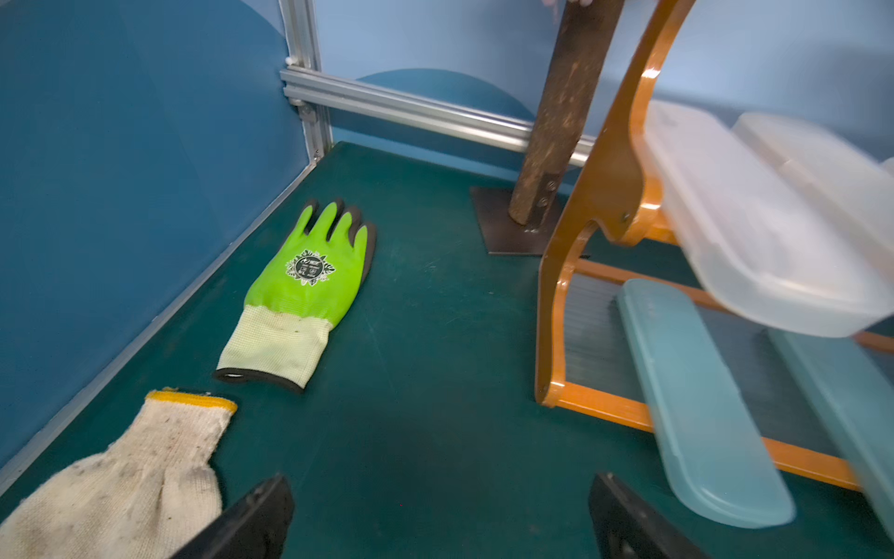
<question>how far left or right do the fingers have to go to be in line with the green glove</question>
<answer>Left by 125 millimeters.</answer>
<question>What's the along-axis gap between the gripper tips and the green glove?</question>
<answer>189 millimeters.</answer>
